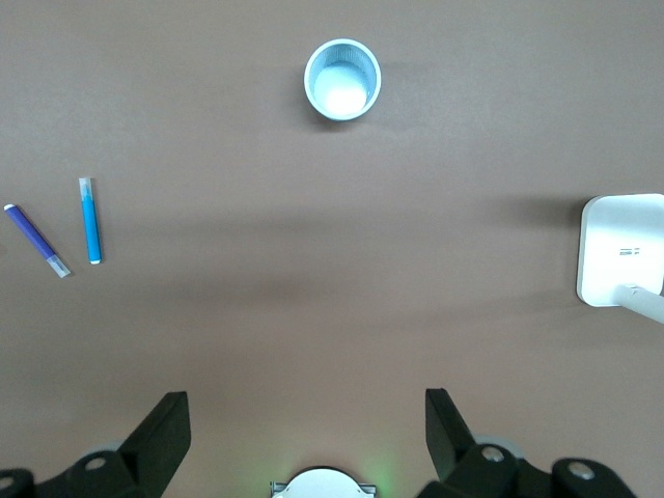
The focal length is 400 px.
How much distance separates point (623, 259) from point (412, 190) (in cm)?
32.7

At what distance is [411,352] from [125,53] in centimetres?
61.4

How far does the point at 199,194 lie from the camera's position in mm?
601

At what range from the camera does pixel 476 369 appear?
2.142 feet

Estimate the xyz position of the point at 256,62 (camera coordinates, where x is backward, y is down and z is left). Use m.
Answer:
(-0.556, -0.262, 0.108)

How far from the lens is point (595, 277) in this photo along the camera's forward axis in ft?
1.952

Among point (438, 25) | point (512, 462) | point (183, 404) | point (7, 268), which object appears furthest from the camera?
point (7, 268)

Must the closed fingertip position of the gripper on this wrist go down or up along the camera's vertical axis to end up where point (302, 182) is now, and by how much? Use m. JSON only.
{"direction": "up", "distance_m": 0.161}

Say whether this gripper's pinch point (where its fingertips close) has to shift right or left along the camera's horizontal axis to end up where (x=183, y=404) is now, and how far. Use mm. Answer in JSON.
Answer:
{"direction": "left", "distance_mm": 44}

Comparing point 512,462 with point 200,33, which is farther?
point 200,33

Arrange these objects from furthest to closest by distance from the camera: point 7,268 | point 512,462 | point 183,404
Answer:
point 7,268, point 183,404, point 512,462

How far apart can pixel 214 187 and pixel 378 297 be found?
0.986ft

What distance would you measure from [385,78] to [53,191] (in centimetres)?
52.3

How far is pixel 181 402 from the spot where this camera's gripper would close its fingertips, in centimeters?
4.9

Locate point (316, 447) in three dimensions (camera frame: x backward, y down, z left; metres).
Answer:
(-0.696, 0.343, 0.031)

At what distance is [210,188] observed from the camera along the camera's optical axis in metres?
0.598

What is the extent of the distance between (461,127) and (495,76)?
80 mm

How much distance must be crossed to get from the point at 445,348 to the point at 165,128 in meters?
0.545

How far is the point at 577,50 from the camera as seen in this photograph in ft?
1.774

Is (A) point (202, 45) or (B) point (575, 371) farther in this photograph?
(B) point (575, 371)

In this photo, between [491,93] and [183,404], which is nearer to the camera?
[183,404]

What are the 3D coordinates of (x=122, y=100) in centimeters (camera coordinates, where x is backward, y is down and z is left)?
(-57.2, -21.6, 30.4)

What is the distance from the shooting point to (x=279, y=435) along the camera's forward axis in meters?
0.692

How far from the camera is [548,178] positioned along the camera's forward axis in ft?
1.907

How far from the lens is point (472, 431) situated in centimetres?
67.9

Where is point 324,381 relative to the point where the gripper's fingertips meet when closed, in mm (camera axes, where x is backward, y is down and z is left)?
(-502, 157, 6)

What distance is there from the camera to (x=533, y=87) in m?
0.553
